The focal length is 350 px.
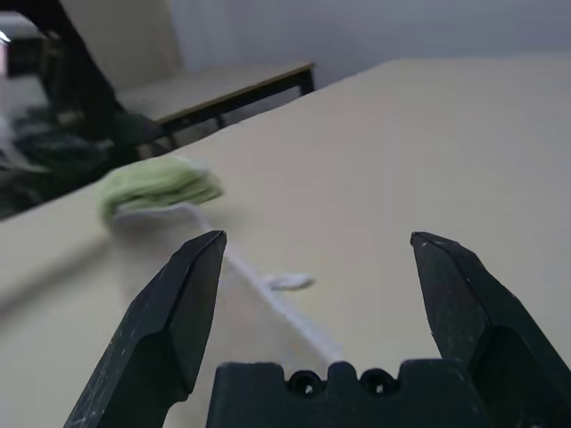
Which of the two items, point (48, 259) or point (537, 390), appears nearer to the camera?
point (537, 390)

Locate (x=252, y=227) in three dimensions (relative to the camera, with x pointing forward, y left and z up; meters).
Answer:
(0.437, 0.034, -0.017)

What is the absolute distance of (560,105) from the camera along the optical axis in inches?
24.47

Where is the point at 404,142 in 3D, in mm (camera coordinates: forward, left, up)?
(593, -210, 122)

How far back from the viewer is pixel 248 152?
676mm

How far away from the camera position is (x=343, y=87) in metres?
1.03

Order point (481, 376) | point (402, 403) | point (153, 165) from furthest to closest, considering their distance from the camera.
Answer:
point (153, 165) > point (481, 376) > point (402, 403)

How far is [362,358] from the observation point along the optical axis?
0.837 feet

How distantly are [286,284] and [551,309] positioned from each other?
213 millimetres

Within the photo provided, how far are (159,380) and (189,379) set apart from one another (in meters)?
0.01

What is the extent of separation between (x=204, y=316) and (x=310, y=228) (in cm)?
31.3

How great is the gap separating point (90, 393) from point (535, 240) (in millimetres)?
387

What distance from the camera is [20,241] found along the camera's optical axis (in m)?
0.51

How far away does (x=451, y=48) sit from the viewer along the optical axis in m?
1.37

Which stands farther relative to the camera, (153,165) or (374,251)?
(153,165)

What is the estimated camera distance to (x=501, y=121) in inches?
23.71

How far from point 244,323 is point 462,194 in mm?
306

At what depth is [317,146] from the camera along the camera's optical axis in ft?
2.12

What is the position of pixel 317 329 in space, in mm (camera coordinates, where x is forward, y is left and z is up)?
(284, -30, -94)

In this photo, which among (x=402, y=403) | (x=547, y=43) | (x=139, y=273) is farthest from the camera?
(x=547, y=43)

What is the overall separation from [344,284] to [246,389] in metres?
0.27

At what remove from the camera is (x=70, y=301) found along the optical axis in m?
0.37

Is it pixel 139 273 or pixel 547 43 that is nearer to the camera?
pixel 139 273
